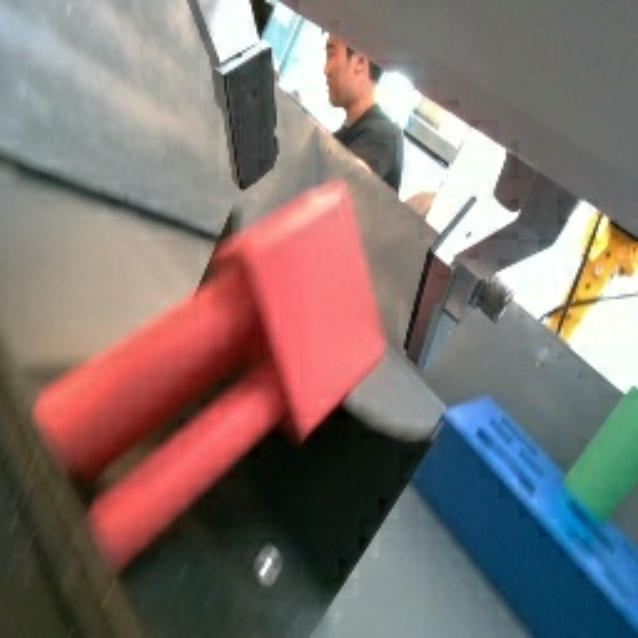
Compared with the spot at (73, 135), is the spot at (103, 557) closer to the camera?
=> yes
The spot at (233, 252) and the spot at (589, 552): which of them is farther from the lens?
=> the spot at (589, 552)
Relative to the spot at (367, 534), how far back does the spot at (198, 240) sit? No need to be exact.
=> approx. 23 centimeters
